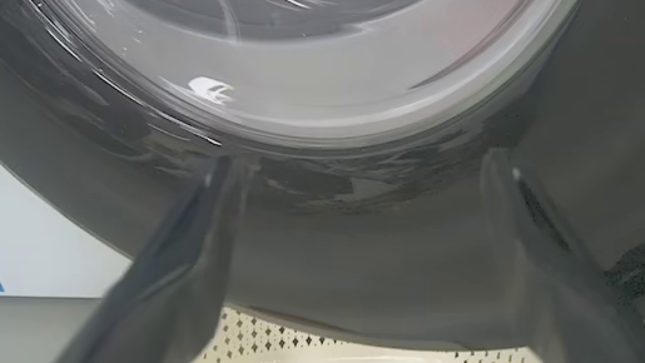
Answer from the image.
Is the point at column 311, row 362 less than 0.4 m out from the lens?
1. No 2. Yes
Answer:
1. No
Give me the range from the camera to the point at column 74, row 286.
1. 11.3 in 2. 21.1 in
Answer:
2. 21.1 in
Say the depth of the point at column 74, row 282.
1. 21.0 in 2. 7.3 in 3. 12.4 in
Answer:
1. 21.0 in
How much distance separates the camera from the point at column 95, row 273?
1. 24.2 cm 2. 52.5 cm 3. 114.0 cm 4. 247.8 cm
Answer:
2. 52.5 cm
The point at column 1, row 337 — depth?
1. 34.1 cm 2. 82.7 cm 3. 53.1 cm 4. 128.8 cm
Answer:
3. 53.1 cm
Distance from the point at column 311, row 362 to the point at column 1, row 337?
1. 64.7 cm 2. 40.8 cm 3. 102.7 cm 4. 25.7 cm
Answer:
4. 25.7 cm
